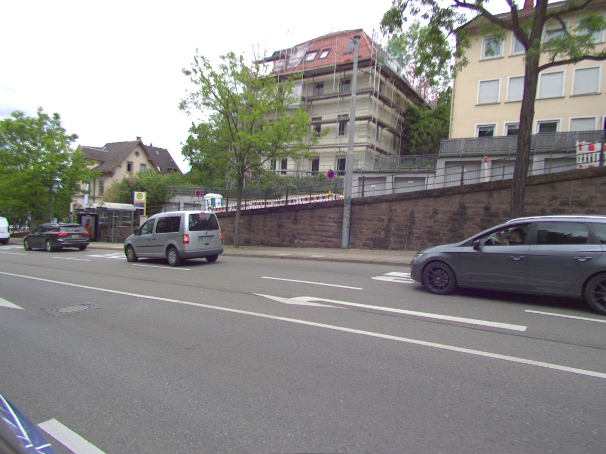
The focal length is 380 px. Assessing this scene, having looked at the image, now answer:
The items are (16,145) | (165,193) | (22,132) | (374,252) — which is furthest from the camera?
(165,193)

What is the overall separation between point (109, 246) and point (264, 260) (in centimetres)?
1469

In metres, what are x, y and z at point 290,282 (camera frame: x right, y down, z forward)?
(-0.29, 1.31, 9.13)

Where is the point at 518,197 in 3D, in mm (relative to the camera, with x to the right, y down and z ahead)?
(7748, -1024, 13376)

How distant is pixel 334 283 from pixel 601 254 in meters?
5.01

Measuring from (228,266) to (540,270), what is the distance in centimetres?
923

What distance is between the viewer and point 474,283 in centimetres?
663

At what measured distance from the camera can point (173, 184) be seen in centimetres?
3977

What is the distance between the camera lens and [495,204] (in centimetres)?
1386

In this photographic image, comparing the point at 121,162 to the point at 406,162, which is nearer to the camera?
the point at 406,162

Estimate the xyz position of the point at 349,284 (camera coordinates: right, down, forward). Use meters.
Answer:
(1.06, 1.28, 8.62)

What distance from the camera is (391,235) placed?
53.3 feet

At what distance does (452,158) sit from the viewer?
76.8 ft

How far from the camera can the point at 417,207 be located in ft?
51.7

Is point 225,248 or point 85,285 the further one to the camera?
point 225,248

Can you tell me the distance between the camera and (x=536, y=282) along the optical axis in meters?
5.91

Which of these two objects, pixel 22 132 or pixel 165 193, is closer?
pixel 22 132

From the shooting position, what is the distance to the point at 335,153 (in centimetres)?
3123

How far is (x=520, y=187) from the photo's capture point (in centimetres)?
1102

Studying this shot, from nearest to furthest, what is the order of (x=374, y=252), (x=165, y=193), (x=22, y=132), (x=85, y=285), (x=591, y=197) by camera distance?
(x=85, y=285), (x=591, y=197), (x=374, y=252), (x=22, y=132), (x=165, y=193)

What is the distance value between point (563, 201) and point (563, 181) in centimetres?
66

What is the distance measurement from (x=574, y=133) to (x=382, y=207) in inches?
469

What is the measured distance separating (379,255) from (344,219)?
11.4 ft
